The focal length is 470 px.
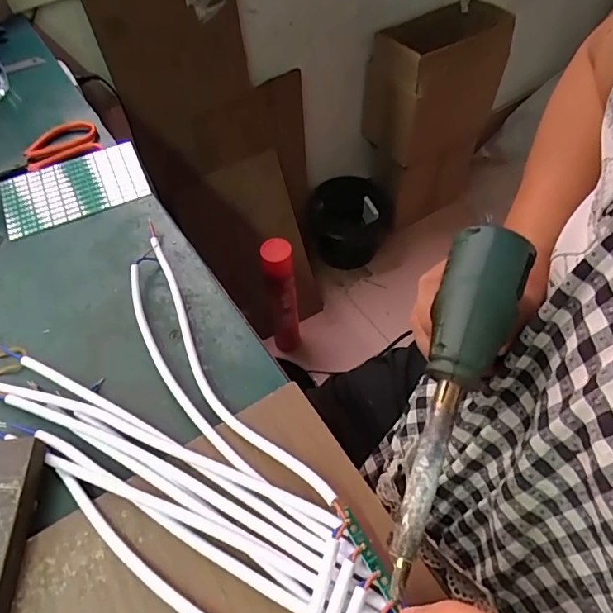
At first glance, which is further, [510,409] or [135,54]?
[135,54]

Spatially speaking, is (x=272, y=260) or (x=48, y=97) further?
(x=272, y=260)

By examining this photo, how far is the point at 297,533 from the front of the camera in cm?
25.1

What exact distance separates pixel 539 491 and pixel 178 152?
0.79 metres

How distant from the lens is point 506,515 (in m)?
0.27

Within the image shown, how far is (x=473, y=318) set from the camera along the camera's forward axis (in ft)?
0.79

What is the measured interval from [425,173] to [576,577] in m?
0.99

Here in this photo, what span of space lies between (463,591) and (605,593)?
9.7 cm

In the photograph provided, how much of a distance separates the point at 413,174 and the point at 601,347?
94.8cm

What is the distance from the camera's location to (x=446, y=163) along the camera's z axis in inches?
44.94

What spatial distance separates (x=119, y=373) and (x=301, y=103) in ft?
2.36

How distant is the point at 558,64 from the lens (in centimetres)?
126.9

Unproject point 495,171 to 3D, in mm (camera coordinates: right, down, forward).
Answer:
(478, -345, 1226)

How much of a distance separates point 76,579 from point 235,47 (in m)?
0.77

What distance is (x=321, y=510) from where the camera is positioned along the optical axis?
25.2 cm

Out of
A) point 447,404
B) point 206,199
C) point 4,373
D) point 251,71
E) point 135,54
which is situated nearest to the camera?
point 447,404

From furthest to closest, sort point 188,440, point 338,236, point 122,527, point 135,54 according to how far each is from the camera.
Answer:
point 338,236 > point 135,54 > point 188,440 > point 122,527

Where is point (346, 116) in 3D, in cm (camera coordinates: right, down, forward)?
(8.4, -40.5, 100.8)

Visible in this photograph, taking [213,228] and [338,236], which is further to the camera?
[338,236]

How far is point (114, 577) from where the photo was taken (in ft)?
0.82

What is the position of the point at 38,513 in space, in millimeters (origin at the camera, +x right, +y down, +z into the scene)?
(-155, 119, 269)

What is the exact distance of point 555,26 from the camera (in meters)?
1.20

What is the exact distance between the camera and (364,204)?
1.17 meters
